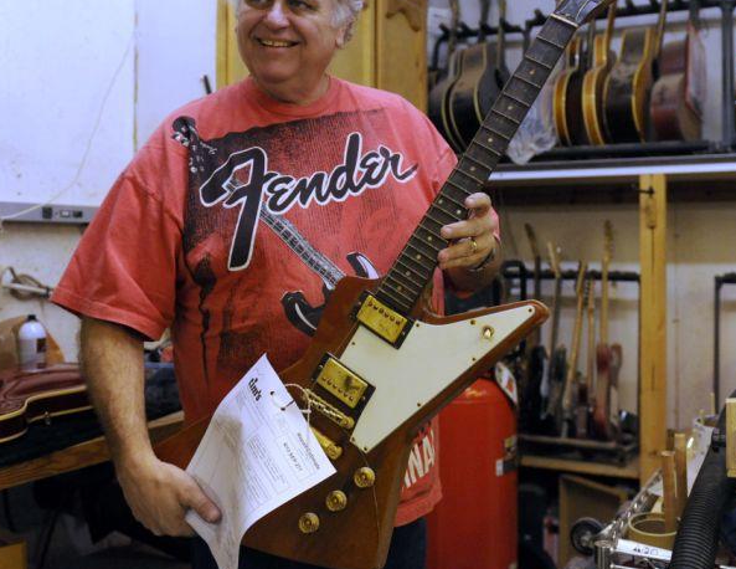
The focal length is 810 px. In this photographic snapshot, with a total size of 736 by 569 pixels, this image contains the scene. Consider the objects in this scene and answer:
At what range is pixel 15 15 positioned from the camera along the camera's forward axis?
6.58 feet

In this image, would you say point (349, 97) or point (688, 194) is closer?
point (349, 97)

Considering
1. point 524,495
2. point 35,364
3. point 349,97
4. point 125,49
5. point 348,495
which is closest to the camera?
point 348,495

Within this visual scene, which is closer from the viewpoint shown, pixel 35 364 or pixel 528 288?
pixel 35 364

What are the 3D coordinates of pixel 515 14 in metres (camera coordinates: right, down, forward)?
(0.61, -1.11, 3.32)

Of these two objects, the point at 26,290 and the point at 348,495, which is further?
the point at 26,290

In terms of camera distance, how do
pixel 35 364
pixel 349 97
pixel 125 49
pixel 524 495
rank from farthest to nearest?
1. pixel 524 495
2. pixel 125 49
3. pixel 35 364
4. pixel 349 97

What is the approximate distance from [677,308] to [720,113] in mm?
731

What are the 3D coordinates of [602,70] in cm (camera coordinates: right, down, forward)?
(79, -72, 274)

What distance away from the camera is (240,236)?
1.17 metres

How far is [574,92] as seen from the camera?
2.78 m

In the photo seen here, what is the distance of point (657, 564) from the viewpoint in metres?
1.14

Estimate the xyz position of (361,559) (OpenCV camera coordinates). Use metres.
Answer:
(-0.01, 0.36, 1.08)

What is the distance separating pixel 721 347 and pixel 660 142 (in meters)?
0.88

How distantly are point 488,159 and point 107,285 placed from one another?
56 centimetres

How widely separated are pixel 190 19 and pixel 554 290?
1.70m

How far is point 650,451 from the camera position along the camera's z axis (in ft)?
8.29

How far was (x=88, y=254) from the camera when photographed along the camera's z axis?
1.15m

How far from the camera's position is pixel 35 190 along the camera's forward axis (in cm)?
208

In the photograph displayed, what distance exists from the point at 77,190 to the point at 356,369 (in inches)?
54.6

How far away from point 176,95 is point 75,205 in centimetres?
42

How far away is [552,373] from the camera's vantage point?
9.36 ft

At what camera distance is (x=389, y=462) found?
1093mm
